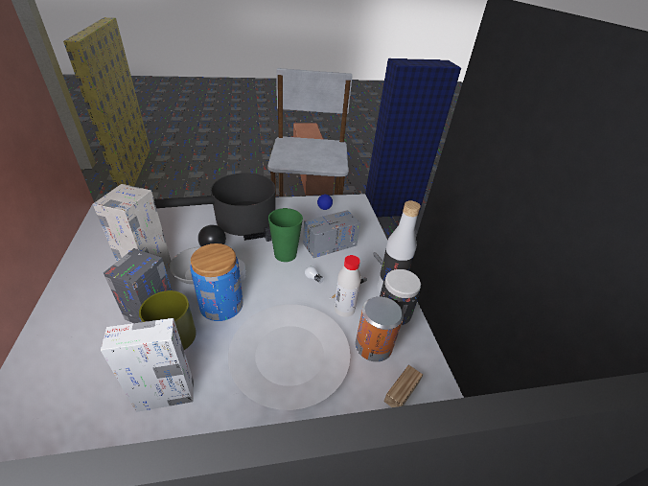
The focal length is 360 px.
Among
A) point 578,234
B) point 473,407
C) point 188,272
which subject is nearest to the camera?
point 473,407

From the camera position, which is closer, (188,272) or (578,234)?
(578,234)

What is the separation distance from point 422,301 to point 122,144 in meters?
2.157

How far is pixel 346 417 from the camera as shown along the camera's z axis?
7.93 inches

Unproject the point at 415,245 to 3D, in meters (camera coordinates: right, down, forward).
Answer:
(0.187, 0.006, 0.736)

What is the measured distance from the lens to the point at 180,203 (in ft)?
2.851

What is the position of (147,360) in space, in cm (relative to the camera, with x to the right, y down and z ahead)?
(-25.1, 16.7, 50.2)

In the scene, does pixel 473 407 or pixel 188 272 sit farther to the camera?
pixel 188 272

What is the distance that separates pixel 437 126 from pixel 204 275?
1.838m

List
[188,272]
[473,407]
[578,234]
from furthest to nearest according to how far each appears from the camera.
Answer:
1. [188,272]
2. [578,234]
3. [473,407]

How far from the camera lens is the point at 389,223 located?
239.5 cm

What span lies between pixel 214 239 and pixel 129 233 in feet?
0.648

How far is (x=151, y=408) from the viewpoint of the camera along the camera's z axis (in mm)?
582

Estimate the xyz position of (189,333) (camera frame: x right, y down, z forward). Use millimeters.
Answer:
(-252, 169, 665)

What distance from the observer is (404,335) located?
734 millimetres

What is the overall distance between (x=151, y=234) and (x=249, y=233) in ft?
0.850

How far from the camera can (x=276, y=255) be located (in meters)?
0.877

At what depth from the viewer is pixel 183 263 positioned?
2.724 feet

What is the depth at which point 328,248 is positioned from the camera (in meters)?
0.903

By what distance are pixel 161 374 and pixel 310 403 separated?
0.240 metres

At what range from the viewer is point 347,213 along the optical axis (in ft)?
3.054
